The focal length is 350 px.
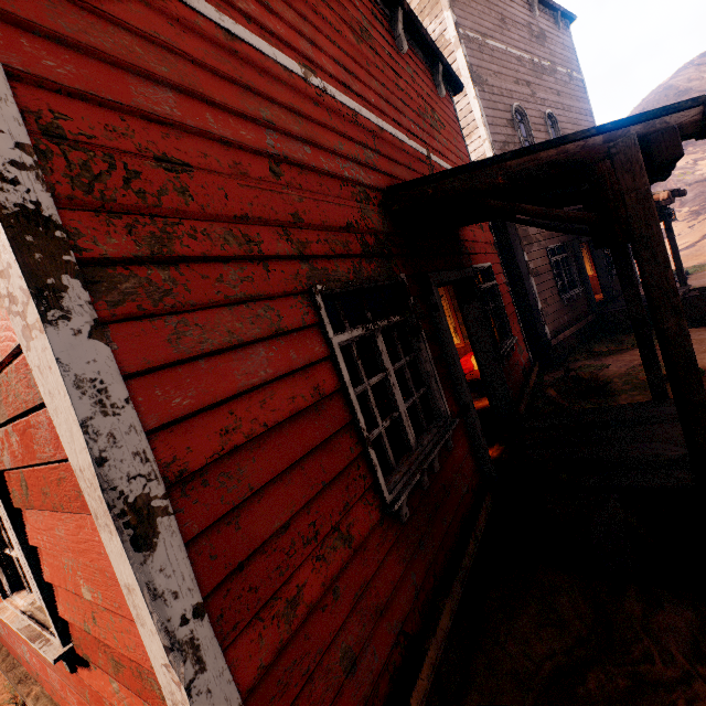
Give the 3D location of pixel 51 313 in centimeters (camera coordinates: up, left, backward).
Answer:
(12, 94, -110)

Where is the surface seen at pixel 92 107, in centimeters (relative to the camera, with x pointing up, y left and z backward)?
(97, 103, -139)

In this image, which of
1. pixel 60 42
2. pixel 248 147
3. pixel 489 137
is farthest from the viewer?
pixel 489 137

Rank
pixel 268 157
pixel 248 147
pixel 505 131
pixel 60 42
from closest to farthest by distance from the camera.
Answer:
pixel 60 42
pixel 248 147
pixel 268 157
pixel 505 131

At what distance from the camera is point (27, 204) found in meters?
1.12

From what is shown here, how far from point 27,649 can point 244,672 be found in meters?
3.11

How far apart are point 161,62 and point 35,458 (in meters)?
1.88

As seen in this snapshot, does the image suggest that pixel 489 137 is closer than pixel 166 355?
No

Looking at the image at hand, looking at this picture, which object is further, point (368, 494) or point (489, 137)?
point (489, 137)

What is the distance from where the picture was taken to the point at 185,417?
1396mm

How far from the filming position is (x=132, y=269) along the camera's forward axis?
1.37 m

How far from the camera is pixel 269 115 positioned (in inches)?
89.4

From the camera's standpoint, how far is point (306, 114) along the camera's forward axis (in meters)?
2.62

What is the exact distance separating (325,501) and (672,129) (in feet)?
10.5

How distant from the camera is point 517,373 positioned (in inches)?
254

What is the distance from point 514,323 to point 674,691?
5.88 metres

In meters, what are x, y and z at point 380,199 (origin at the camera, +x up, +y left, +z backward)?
(1.47, -0.26, -3.38)

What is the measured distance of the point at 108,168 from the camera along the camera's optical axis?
1.37 metres

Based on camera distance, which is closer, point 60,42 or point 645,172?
point 60,42

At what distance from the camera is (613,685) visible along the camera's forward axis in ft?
8.18

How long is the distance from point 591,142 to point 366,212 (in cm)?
173

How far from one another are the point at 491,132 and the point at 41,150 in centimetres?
1019

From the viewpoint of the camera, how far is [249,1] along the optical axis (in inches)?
94.3
